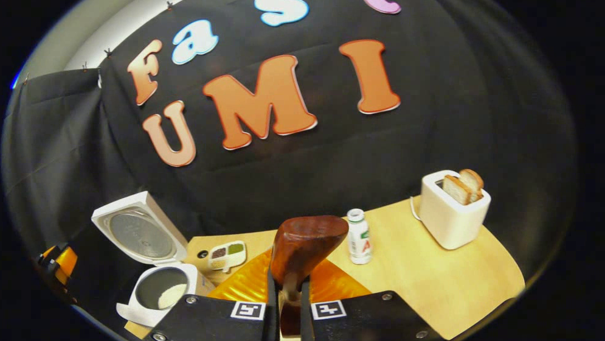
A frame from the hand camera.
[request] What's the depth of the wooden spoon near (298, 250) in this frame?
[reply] 78 mm.
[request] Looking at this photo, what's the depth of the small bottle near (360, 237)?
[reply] 410 mm.
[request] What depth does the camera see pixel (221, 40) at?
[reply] 521 mm.
